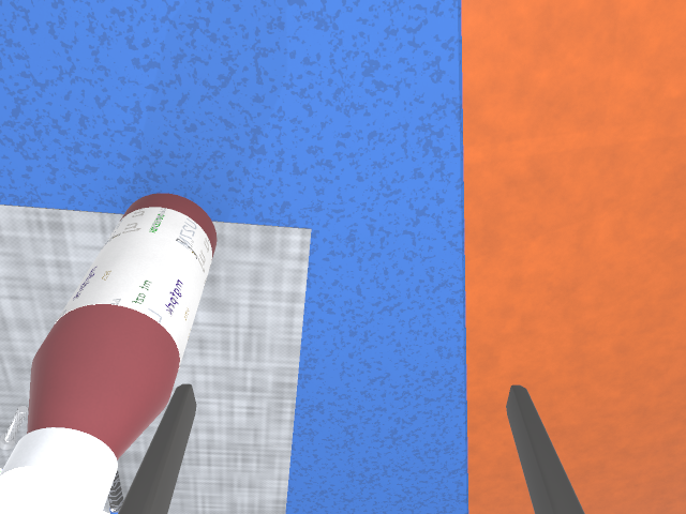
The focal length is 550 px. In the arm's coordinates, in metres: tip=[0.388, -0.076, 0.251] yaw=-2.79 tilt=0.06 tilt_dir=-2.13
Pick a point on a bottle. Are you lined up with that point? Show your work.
Bottle: pixel (110, 358)
Going straight down, the gripper lands at: (334, 130)
Error right in the picture ≈ -0.076 m
Error up in the picture ≈ -0.036 m
Picture right, in the arm's axes = (cos(yaw), sin(yaw)) = (cos(-2.79), sin(-2.79)) = (-0.939, -0.344)
Picture up, in the arm's axes = (-sin(yaw), cos(yaw)) = (0.344, -0.939)
Move = error right × picture right + error up × picture up = -0.076 × (-0.939, -0.344) + (-0.036) × (0.344, -0.939) = (0.059, 0.060) m
Target = tip + move = (0.388, -0.076) + (0.059, 0.060) = (0.447, -0.016) m
Length of the move = √(0.059² + 0.060²) = 0.084 m
Lined up (within 0.02 m)? 0.084 ≥ 0.02, so no
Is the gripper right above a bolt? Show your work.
Bolt: pixel (13, 428)
Going straight down, the gripper lands at: (334, 130)
Error right in the picture ≈ -0.204 m
Error up in the picture ≈ -0.188 m
Picture right, in the arm's axes = (cos(yaw), sin(yaw)) = (cos(-2.79), sin(-2.79)) = (-0.939, -0.344)
Picture up, in the arm's axes = (-sin(yaw), cos(yaw)) = (0.344, -0.939)
Move = error right × picture right + error up × picture up = -0.204 × (-0.939, -0.344) + (-0.188) × (0.344, -0.939) = (0.127, 0.247) m
Target = tip + move = (0.388, -0.076) + (0.127, 0.247) = (0.515, 0.171) m
Length of the move = √(0.127² + 0.247²) = 0.278 m
Lined up (within 0.02 m)? 0.278 ≥ 0.02, so no
